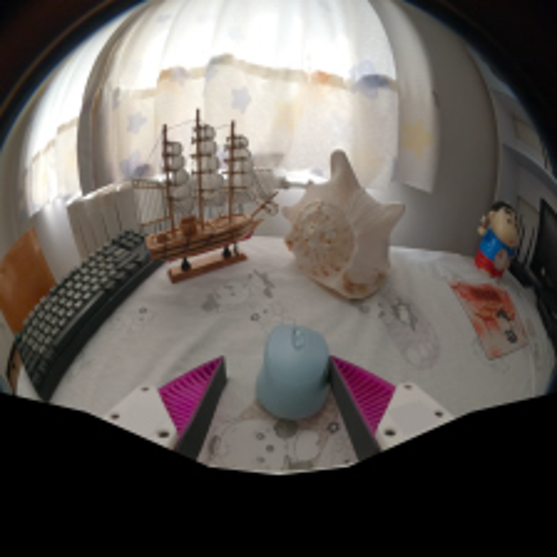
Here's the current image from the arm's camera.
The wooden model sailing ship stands 198 millimetres high.
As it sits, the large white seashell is 160 millimetres tall.
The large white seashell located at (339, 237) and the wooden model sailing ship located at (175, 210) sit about 218 millimetres from each other.
